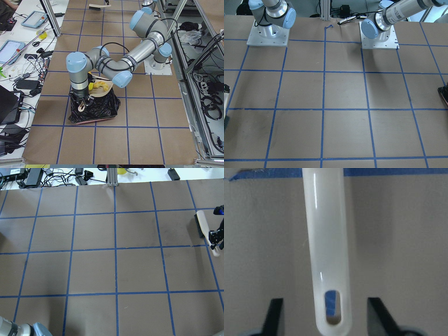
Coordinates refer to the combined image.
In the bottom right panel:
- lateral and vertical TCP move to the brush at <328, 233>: 0.0 inches right, 1.9 inches up
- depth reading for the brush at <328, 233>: 6.0 inches
